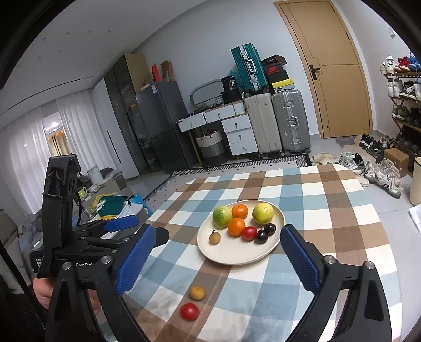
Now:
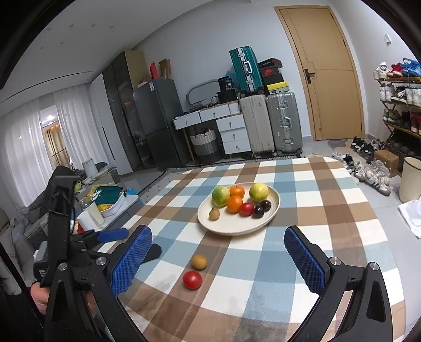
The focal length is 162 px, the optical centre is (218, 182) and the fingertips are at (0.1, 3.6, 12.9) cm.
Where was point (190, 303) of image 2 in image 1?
[188, 333]
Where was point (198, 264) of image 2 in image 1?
[195, 296]
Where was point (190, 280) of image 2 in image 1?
[187, 312]
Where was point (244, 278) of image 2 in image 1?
[242, 312]
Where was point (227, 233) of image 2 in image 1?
[226, 263]
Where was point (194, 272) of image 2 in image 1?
[191, 304]
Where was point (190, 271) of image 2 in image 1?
[187, 303]
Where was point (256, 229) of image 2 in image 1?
[258, 259]
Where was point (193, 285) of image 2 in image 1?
[190, 317]
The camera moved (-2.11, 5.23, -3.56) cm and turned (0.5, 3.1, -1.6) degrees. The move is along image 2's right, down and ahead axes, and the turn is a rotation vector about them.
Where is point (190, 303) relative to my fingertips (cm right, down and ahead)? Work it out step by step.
Same point in image 1: (188, 333)
Lens distortion: too large to triangulate
Depth ≈ 20.3 cm
Right of the camera ≈ -4.4 cm
Down from the camera ≈ 19.6 cm
From the fingertips = (right, down, depth) − fingertips = (-4.4, 19.6, 20.3) − (0.1, 3.6, 12.9) = (-4.5, 16.0, 7.4) cm
Would closing now pinch that exact spot? no
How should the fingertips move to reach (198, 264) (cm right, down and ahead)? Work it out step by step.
Same point in image 1: (195, 296)
Lens distortion: too large to triangulate
Depth ≈ 26.0 cm
Right of the camera ≈ -3.5 cm
Down from the camera ≈ 14.7 cm
From the fingertips = (right, down, depth) − fingertips = (-3.5, 14.7, 26.0) − (0.1, 3.6, 12.9) = (-3.6, 11.1, 13.1) cm
Would closing now pinch that exact spot? no
